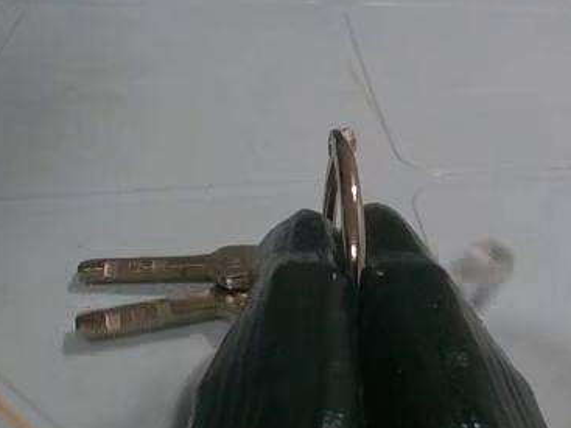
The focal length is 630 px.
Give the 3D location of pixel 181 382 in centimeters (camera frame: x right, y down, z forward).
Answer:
(-1.7, 2.7, 10.2)

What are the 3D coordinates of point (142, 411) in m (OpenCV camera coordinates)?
(-0.022, 0.030, 0.097)

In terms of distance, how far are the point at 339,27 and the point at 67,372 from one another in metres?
0.158

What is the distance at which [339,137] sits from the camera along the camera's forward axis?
13.1cm

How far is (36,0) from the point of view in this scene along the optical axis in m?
0.204

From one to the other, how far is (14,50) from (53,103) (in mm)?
32

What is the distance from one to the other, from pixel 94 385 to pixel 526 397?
64mm

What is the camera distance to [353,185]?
0.380 feet

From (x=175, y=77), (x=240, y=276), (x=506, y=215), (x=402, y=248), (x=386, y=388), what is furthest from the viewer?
(x=175, y=77)

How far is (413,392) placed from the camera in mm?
63

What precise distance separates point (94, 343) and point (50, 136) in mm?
62

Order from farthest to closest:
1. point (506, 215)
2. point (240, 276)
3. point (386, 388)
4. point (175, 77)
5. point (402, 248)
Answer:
1. point (175, 77)
2. point (506, 215)
3. point (240, 276)
4. point (402, 248)
5. point (386, 388)

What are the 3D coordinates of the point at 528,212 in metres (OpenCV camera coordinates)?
(0.056, 0.000, 0.146)

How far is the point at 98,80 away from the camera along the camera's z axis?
169 millimetres

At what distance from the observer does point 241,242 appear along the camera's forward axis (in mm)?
127

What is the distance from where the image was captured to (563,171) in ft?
0.534

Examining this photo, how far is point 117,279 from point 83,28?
0.107 m

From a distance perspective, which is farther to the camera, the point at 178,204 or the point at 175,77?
the point at 175,77

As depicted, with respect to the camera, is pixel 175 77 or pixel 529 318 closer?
pixel 529 318

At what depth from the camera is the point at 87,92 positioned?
0.535 ft

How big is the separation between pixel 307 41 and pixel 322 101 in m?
0.040

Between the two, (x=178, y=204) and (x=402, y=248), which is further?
(x=178, y=204)

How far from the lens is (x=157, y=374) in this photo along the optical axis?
4.03 inches
